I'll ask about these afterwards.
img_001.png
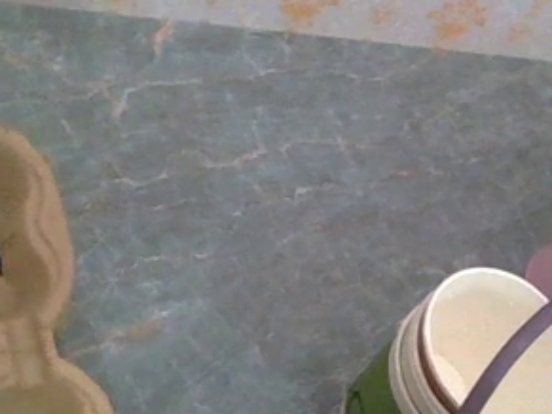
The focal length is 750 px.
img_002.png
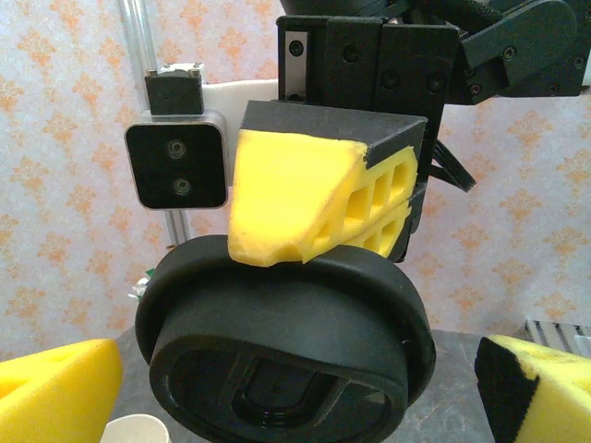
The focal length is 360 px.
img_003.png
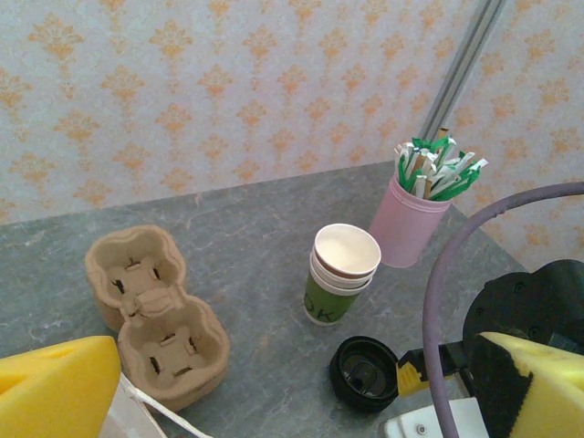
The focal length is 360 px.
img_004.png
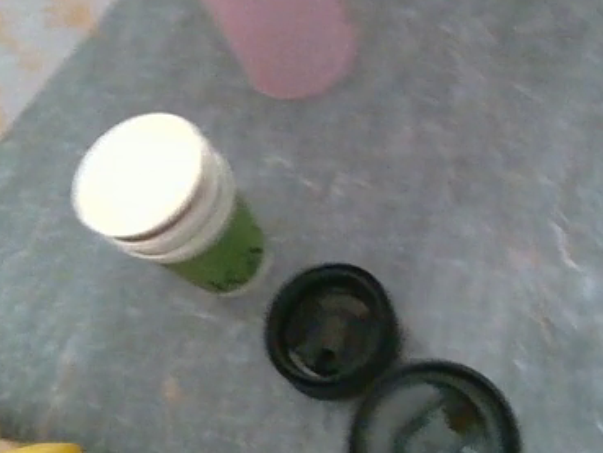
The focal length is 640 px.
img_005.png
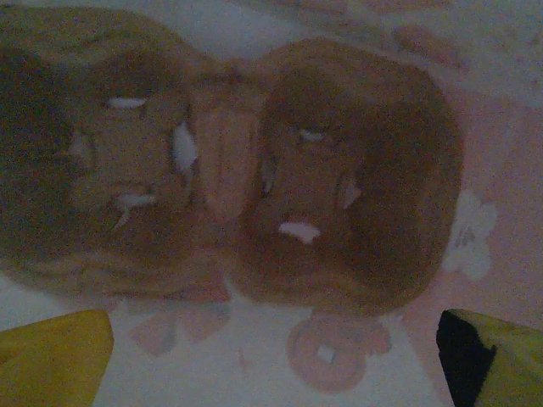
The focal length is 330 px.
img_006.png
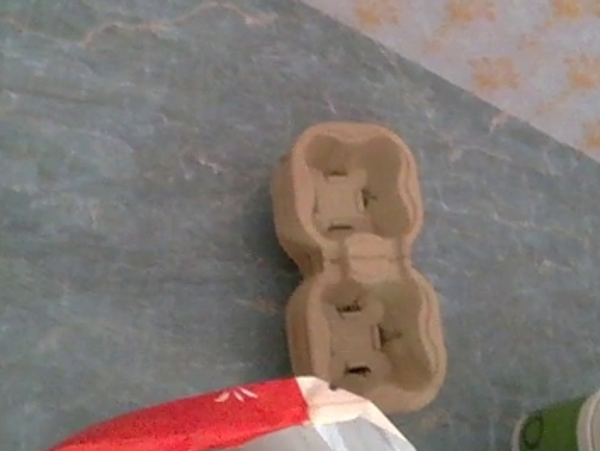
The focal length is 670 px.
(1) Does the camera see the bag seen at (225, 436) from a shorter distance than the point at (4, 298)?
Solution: yes
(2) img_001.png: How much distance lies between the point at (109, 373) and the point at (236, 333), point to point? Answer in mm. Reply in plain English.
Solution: The distance from the point at (109, 373) to the point at (236, 333) is 82mm.
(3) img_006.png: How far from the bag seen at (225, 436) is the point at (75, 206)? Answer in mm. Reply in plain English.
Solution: The distance of the point at (75, 206) from the bag seen at (225, 436) is about 315mm.
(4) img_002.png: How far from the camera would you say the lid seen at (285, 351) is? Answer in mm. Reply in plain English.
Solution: The range from the camera to the lid seen at (285, 351) is 75mm.
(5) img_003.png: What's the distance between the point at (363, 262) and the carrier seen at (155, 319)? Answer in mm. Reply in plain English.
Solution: Going straight from the point at (363, 262) to the carrier seen at (155, 319) covers 257mm.
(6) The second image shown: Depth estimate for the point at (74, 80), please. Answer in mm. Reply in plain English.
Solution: Relative to the camera, the point at (74, 80) sits at a depth of 613mm.
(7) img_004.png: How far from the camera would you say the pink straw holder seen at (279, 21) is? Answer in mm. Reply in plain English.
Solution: From the lens, the pink straw holder seen at (279, 21) is about 513mm away.
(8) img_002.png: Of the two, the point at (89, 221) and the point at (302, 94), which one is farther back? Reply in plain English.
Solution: As for the point at (89, 221) and the point at (302, 94), the farther away is the point at (89, 221).
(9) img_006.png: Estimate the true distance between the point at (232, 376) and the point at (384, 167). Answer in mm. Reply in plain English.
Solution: Measured point to point, the point at (232, 376) and the point at (384, 167) are 202mm apart.
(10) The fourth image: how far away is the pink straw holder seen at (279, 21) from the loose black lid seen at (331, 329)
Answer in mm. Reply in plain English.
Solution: The loose black lid seen at (331, 329) and the pink straw holder seen at (279, 21) are 245mm apart.
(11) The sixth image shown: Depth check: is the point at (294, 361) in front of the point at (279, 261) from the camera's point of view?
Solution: yes
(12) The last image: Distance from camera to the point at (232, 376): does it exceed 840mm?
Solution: no
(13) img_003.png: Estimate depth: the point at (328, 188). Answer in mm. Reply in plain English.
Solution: Seen from the camera, the point at (328, 188) lies at a depth of 803mm.
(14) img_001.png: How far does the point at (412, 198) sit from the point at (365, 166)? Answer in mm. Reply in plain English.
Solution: A straight line from the point at (365, 166) to the point at (412, 198) would be 45mm long.
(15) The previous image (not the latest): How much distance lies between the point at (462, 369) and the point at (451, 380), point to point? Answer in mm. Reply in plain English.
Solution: As the crow flies, the point at (462, 369) to the point at (451, 380) is 8mm.
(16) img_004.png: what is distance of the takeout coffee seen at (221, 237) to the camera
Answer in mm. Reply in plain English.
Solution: The takeout coffee seen at (221, 237) appears at a camera distance of 438mm.
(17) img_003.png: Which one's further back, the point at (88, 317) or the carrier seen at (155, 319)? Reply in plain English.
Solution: Of the point at (88, 317) and the carrier seen at (155, 319), the more remote from the camera is the point at (88, 317).
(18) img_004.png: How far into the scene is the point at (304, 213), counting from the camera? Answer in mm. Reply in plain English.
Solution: The range from the camera to the point at (304, 213) is 531mm.
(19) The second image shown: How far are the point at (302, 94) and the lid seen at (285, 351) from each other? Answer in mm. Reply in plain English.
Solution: The real-world distance between the point at (302, 94) and the lid seen at (285, 351) is approximately 105mm.
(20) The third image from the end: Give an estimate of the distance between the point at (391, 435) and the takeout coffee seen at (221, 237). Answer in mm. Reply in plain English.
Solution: The 3D distance between the point at (391, 435) and the takeout coffee seen at (221, 237) comes to 186mm.
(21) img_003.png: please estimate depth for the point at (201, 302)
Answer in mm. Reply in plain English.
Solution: From where the picture was taken, the point at (201, 302) is about 424mm away.
